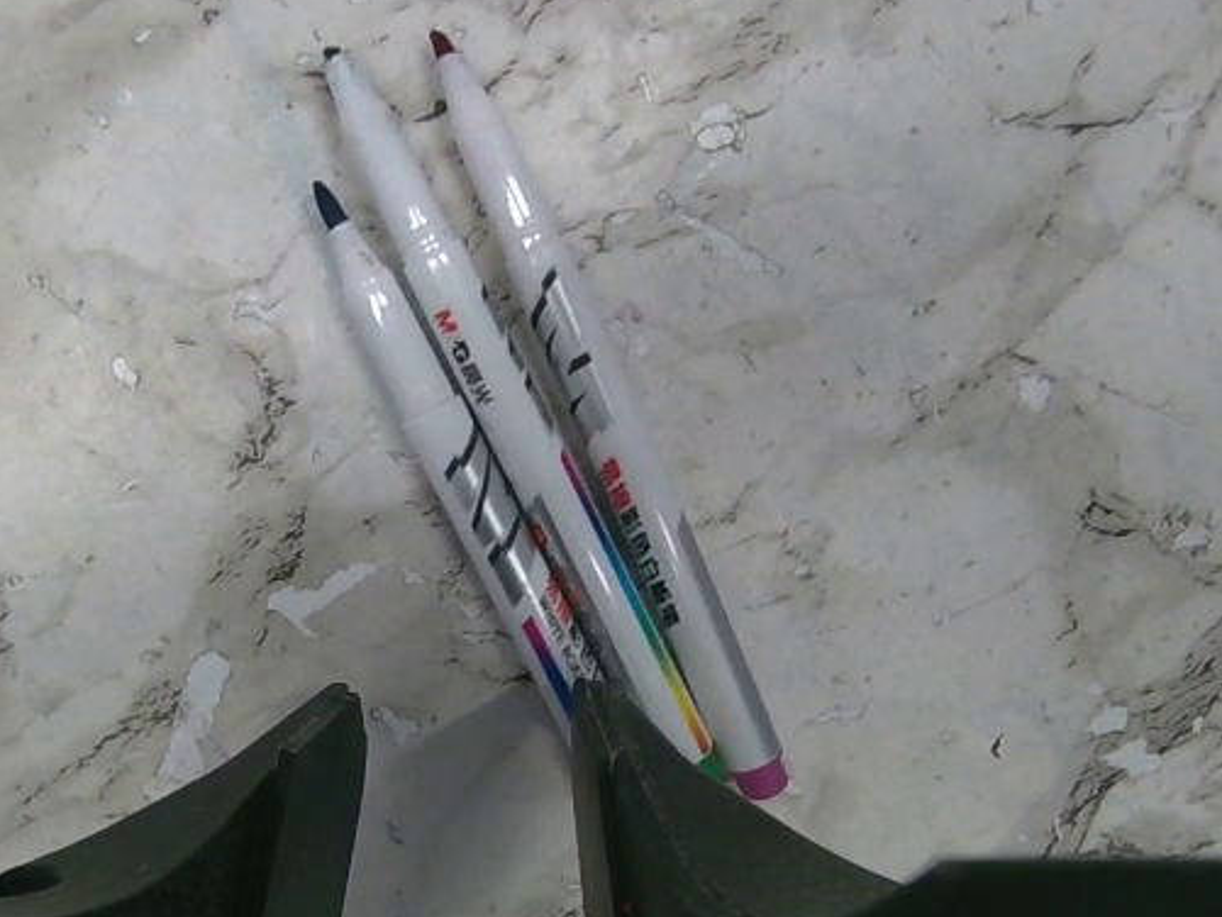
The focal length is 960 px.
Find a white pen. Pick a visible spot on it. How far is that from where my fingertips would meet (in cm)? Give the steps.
Where the fingertips would meet: pixel (464, 702), depth: about 14.9 cm
White pen: pixel (547, 284), depth: about 14.8 cm
Ahead = object depth - fingertip depth = 14.8 - 14.9 = -0.1 cm
Right of the fingertips: about 1.3 cm
Down from the fingertips: about -6.5 cm
Straight-line distance = sqrt(ahead^2 + right^2 + down^2) = sqrt((-0.1)^2 + 1.3^2 + (-6.5)^2) = 6.6 cm
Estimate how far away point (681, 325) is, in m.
0.15
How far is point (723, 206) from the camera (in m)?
0.15
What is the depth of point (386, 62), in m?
0.14
